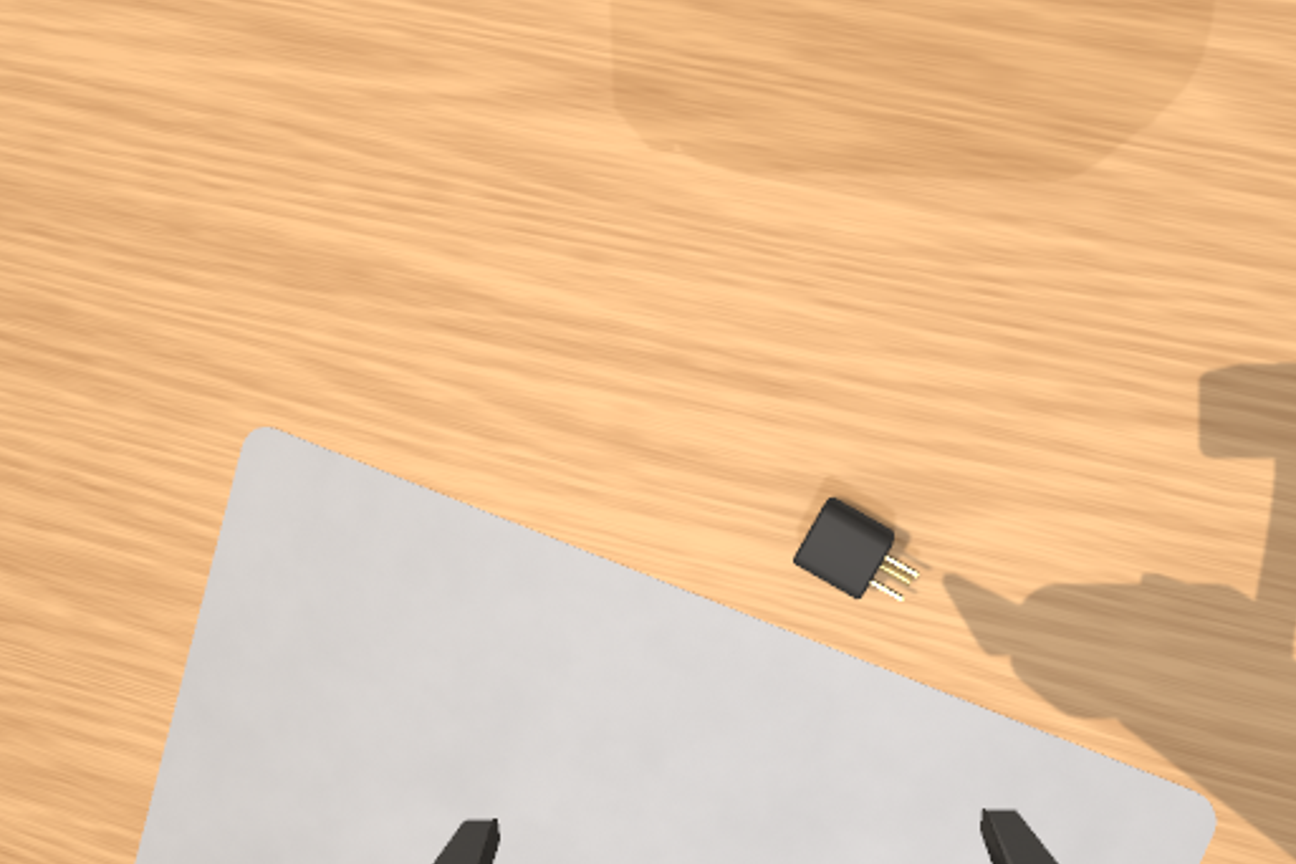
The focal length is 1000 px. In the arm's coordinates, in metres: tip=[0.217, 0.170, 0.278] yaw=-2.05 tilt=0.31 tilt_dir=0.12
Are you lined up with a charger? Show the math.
Charger: at (850, 552)
Spot straight below the gripper: (853, 542)
Error right in the image ≈ -0.002 m
Error up in the image ≈ -0.003 m
Image right, in the arm's axes = (cos(yaw), sin(yaw)) = (cos(-2.05), sin(-2.05)) = (-0.461, -0.887)
Image up, in the arm's axes = (-sin(yaw), cos(yaw)) = (0.887, -0.461)
Move = error right × image right + error up × image up = -0.002 × (-0.461, -0.887) + (-0.003) × (0.887, -0.461) = (-0.002, 0.003) m
New position = tip + move = (0.217, 0.170) + (-0.002, 0.003) = (0.215, 0.173) m
Distance to move = √((-0.002)² + 0.003²) = 0.004 m
Lined up (within 0.02 m)? 0.004 < 0.02, so yes
